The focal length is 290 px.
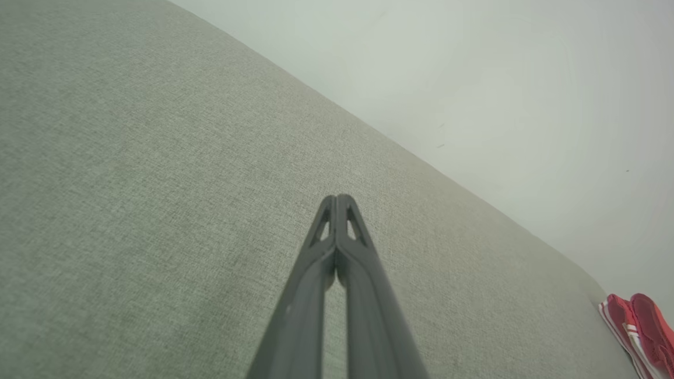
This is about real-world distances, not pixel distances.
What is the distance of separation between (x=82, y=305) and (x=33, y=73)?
0.177 metres

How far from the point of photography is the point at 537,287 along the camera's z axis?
1.169 feet

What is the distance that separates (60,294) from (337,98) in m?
0.569

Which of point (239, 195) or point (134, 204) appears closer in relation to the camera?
point (134, 204)

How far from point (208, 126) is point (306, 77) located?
1.353 ft

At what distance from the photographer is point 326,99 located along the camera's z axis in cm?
43.3

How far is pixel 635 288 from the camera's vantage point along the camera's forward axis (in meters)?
0.827

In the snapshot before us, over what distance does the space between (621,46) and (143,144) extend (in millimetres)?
774

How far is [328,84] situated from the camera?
1.973 feet

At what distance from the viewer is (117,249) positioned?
0.141 meters

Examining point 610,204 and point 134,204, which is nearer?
point 134,204

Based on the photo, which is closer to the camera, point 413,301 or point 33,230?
point 33,230

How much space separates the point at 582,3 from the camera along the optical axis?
0.474m

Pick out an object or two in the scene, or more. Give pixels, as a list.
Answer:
- red garment (653, 341)

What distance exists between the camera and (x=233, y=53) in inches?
14.58

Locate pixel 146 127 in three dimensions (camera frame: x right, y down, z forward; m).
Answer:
(-0.137, -0.045, 0.198)

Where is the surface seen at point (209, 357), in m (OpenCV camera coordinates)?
(-0.064, 0.084, 0.134)

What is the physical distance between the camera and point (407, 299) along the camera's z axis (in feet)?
0.720
